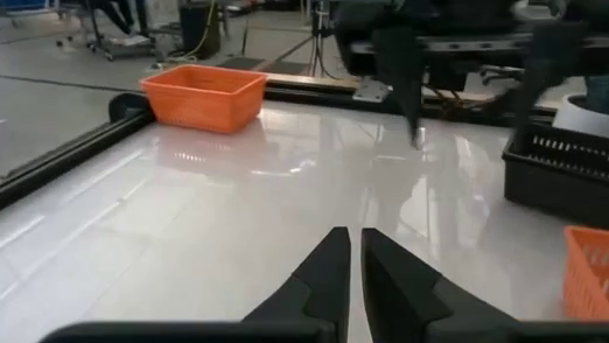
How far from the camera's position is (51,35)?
4.302 metres

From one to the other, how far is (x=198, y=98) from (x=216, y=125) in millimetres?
50

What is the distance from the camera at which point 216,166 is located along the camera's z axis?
20.84 inches

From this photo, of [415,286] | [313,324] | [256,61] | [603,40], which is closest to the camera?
[313,324]

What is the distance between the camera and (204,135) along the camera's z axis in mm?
629

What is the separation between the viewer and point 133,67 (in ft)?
11.623

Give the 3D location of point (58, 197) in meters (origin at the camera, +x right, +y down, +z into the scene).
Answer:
(-0.285, 0.031, 0.449)

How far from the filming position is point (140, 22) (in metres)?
3.642

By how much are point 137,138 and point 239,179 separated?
22.2cm

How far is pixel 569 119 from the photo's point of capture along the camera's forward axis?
52.4 cm

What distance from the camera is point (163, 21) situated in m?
3.774

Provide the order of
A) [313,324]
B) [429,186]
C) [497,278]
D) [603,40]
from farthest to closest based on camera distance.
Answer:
[429,186], [497,278], [603,40], [313,324]

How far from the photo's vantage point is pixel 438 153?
58.5 cm

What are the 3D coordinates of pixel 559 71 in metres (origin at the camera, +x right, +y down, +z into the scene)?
(0.147, -0.057, 0.210)

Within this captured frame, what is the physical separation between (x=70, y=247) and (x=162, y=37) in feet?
12.469

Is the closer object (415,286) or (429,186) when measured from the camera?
(415,286)

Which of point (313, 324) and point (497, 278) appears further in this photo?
point (497, 278)

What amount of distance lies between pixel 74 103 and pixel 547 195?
10.149ft

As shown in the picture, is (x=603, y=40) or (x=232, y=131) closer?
(x=603, y=40)

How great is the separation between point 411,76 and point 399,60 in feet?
0.043

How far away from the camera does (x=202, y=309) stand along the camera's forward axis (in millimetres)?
303

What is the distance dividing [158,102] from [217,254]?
0.377 metres

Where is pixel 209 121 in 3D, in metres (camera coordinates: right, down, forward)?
(-0.155, -0.081, 0.629)
